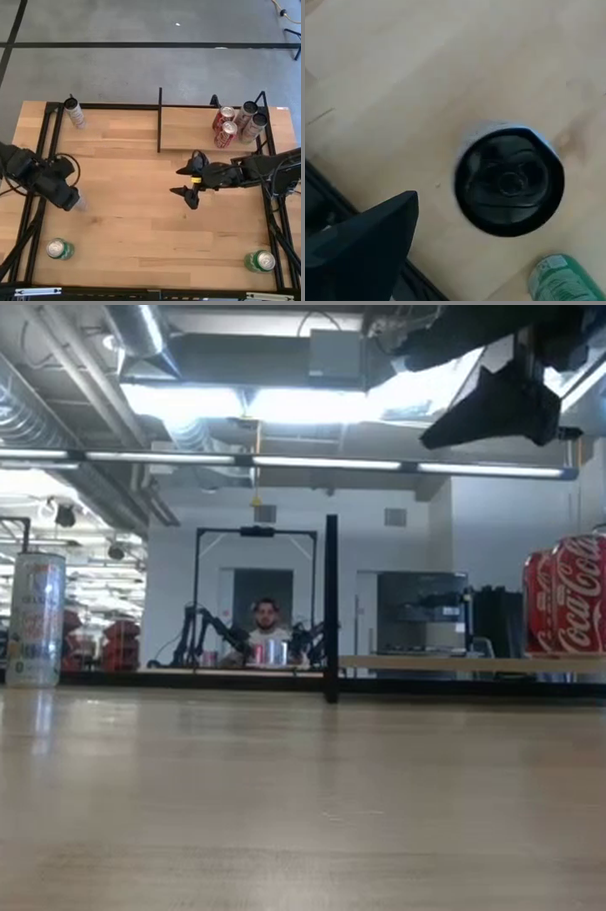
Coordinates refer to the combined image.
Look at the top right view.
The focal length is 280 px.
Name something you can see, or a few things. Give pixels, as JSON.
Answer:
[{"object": "white can", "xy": [510, 178]}]

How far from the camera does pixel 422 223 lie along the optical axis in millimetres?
306

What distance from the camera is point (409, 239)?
10.0cm

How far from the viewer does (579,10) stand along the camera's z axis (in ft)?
0.878

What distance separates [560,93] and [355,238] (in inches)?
10.30

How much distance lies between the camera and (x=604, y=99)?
283 mm

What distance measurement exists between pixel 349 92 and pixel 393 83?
4.2 cm

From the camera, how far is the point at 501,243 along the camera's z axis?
0.311 metres

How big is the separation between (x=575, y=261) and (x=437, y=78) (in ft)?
0.807

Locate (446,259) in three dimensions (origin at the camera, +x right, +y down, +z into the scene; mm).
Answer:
(-9, 121, 314)

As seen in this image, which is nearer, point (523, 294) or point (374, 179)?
point (374, 179)

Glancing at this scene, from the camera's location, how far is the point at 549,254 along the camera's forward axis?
314mm

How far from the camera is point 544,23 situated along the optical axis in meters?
0.270

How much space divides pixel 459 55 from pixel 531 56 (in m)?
0.072

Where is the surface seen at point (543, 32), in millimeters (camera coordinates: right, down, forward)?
(88, -117, 272)

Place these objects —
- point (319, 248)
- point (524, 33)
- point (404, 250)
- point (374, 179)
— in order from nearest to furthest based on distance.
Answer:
1. point (319, 248)
2. point (404, 250)
3. point (524, 33)
4. point (374, 179)

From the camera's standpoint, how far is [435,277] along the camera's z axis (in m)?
0.318

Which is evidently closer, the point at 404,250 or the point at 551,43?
the point at 404,250
